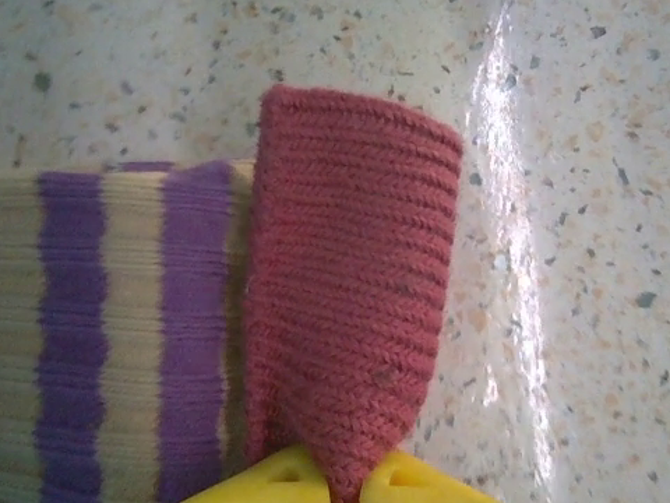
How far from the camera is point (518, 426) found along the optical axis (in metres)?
0.118

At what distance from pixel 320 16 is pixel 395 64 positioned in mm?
19

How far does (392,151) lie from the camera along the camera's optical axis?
8.5cm

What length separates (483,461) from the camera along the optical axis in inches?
4.57

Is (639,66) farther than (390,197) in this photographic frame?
Yes

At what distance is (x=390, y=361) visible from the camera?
0.079m

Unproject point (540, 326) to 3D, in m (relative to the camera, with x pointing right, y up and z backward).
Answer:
(0.046, -0.017, -0.120)

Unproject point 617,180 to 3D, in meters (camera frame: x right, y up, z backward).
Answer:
(0.065, 0.016, -0.124)

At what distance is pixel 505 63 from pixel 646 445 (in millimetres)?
92

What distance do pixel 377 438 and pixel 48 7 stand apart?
104mm

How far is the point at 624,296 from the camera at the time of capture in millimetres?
123

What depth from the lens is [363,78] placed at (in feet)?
0.387

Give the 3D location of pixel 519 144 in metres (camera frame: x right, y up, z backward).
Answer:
(0.041, 0.024, -0.122)

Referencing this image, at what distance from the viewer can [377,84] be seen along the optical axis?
0.388ft

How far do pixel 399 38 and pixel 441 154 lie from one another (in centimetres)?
4.6

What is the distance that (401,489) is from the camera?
0.074m

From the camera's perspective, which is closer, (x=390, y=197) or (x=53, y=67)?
(x=390, y=197)

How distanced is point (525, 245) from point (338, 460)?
68mm

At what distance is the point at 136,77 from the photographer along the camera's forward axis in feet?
0.368

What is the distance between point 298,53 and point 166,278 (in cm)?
5.5
